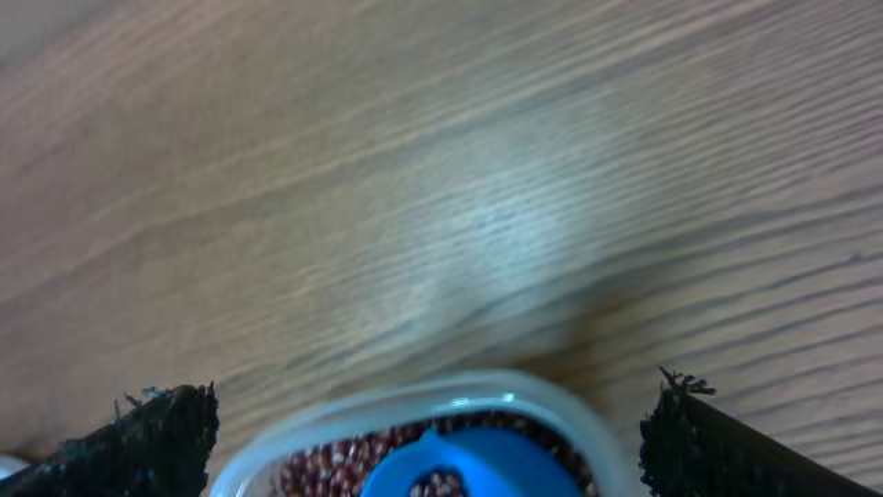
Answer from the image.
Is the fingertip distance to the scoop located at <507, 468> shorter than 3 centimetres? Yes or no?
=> no
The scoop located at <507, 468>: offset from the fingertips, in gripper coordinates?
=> right: 2.2 centimetres / down: 5.3 centimetres / forward: 2.9 centimetres
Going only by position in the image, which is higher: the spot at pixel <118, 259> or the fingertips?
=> the spot at pixel <118, 259>
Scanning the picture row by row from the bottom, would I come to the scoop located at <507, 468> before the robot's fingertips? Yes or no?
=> yes
